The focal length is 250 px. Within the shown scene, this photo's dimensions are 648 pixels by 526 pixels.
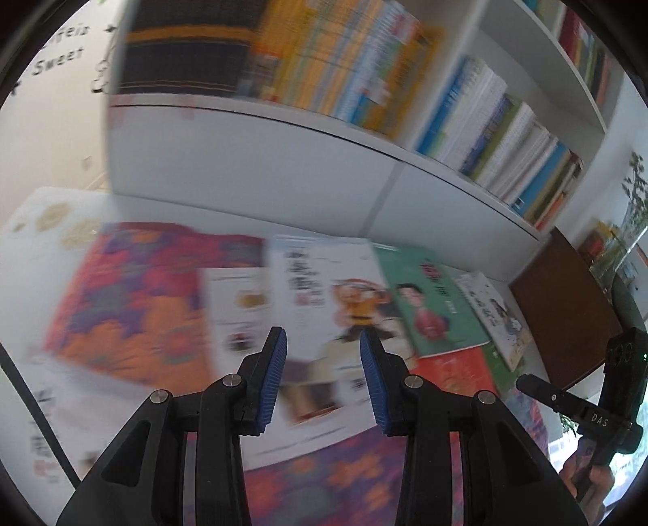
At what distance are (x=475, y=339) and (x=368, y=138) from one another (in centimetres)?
34.4

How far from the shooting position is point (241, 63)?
0.243 metres

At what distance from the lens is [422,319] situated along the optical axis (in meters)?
0.317

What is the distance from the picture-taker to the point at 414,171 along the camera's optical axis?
36.0cm

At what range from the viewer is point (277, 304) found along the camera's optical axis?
0.277 m

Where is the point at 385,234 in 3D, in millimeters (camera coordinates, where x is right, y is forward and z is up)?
(121, 452, 65)

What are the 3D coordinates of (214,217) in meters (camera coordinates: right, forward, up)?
(-0.173, 0.372, 0.086)

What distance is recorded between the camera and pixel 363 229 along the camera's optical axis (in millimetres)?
442

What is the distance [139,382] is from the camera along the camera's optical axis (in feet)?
0.548

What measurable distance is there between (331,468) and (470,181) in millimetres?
497

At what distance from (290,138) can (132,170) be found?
0.275 m

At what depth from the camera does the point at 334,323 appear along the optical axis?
0.917ft

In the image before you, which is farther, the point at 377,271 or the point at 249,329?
the point at 377,271

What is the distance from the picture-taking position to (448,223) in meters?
0.437

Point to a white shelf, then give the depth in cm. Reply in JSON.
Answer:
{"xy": [251, 170], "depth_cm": 34.3}

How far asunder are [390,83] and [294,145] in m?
0.185

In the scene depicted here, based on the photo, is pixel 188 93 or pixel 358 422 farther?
pixel 188 93

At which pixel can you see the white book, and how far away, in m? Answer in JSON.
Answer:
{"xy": [324, 308], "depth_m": 0.291}

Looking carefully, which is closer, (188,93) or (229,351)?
(229,351)
